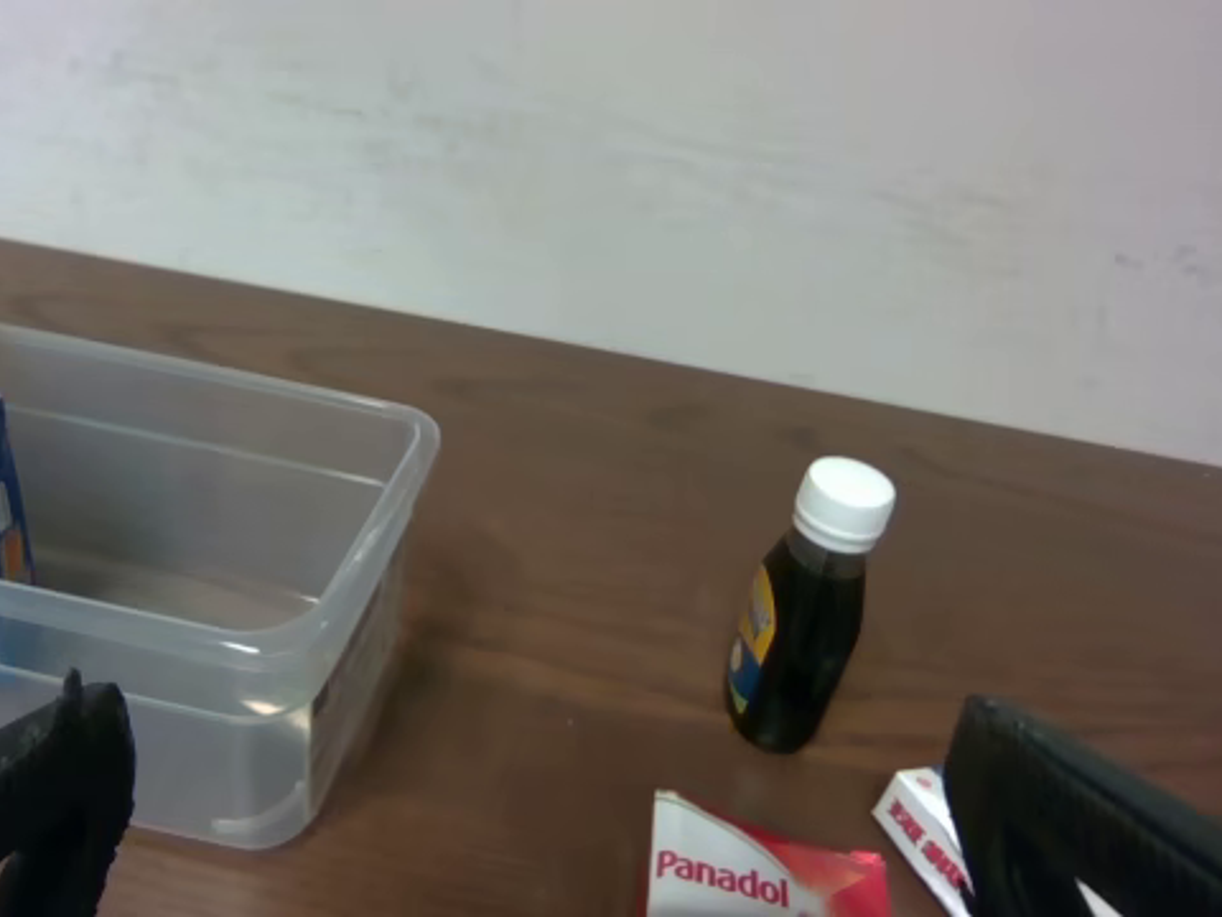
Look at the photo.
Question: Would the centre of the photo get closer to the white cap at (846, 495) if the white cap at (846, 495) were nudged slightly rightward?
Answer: no

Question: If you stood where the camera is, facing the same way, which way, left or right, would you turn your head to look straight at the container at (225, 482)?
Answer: left

